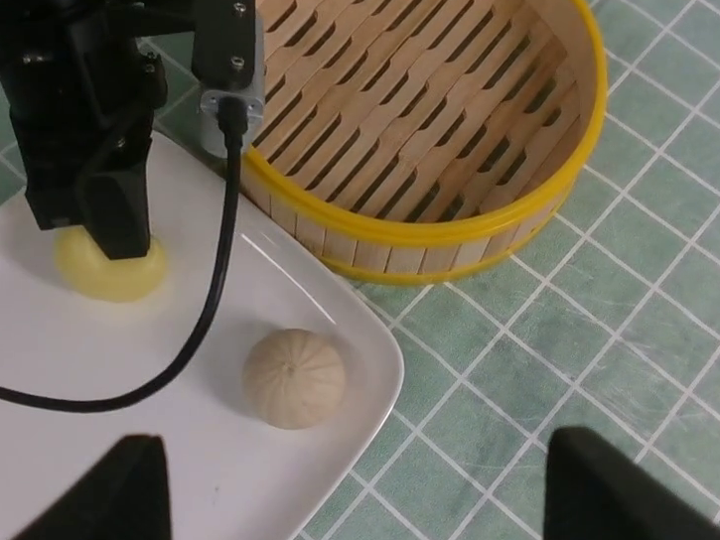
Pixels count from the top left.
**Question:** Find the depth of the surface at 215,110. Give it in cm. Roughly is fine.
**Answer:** 39

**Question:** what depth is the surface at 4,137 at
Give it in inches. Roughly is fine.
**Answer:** 21

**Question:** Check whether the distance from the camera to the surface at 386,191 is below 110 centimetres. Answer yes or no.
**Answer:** yes

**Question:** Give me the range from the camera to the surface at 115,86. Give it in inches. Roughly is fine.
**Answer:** 15

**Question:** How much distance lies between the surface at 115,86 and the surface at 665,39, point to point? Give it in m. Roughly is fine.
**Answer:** 0.39

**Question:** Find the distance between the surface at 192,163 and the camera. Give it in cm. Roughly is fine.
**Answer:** 52

